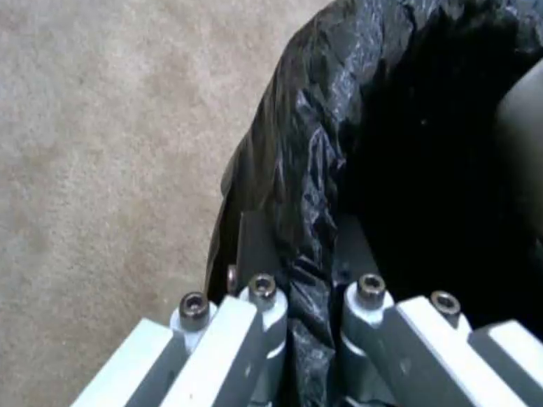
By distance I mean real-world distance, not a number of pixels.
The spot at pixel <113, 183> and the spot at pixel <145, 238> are 6.9 cm apart.
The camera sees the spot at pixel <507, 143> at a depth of 18.8 cm.
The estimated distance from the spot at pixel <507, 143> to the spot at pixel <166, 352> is 19.6 cm.
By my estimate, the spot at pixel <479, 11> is 15.5 cm from the camera.
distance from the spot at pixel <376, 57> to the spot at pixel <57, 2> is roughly 54.9 cm
